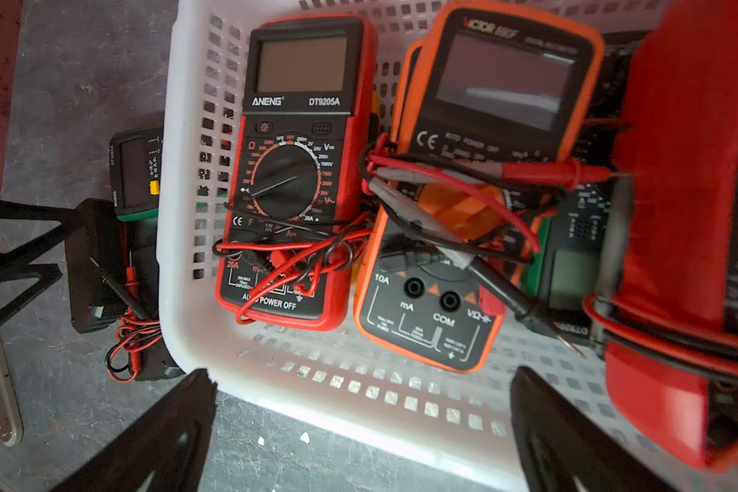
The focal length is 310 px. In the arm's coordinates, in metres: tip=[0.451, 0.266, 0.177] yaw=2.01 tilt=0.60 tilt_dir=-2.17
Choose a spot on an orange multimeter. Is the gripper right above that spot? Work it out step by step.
Orange multimeter: at (493, 110)
Going straight down, the gripper lands at: (402, 323)
Error right in the image ≈ 0.045 m
Error up in the image ≈ 0.099 m
Image right, in the arm's axes = (cos(yaw), sin(yaw)) = (cos(2.01), sin(2.01)) = (-0.425, 0.905)
Image up, in the arm's axes = (-sin(yaw), cos(yaw)) = (-0.905, -0.425)
Move = error right · image right + error up · image up = 0.045 · (-0.425, 0.905) + 0.099 · (-0.905, -0.425) = (-0.109, -0.001) m
New position = tip + move = (0.451, 0.266) + (-0.109, -0.001) = (0.342, 0.265) m
Distance to move = √((-0.109)² + (-0.001)²) = 0.109 m
Lined up (within 0.02 m)? 0.109 ≥ 0.02, so no
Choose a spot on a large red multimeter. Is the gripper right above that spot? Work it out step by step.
Large red multimeter: at (683, 181)
Going straight down, the gripper lands at: (402, 323)
Error right in the image ≈ 0.110 m
Error up in the image ≈ 0.063 m
Image right, in the arm's axes = (cos(yaw), sin(yaw)) = (cos(2.01), sin(2.01)) = (-0.425, 0.905)
Image up, in the arm's axes = (-sin(yaw), cos(yaw)) = (-0.905, -0.425)
Move = error right · image right + error up · image up = 0.110 · (-0.425, 0.905) + 0.063 · (-0.905, -0.425) = (-0.104, 0.073) m
New position = tip + move = (0.451, 0.266) + (-0.104, 0.073) = (0.347, 0.339) m
Distance to move = √((-0.104)² + 0.073²) = 0.127 m
Lined up (within 0.02 m)? 0.127 ≥ 0.02, so no
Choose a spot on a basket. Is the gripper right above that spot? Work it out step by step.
Basket: at (189, 181)
Going straight down, the gripper lands at: (402, 323)
Error right in the image ≈ -0.132 m
Error up in the image ≈ 0.073 m
Image right, in the arm's axes = (cos(yaw), sin(yaw)) = (cos(2.01), sin(2.01)) = (-0.425, 0.905)
Image up, in the arm's axes = (-sin(yaw), cos(yaw)) = (-0.905, -0.425)
Move = error right · image right + error up · image up = -0.132 · (-0.425, 0.905) + 0.073 · (-0.905, -0.425) = (-0.010, -0.150) m
New position = tip + move = (0.451, 0.266) + (-0.010, -0.150) = (0.441, 0.116) m
Distance to move = √((-0.010)² + (-0.150)²) = 0.150 m
Lined up (within 0.02 m)? 0.150 ≥ 0.02, so no
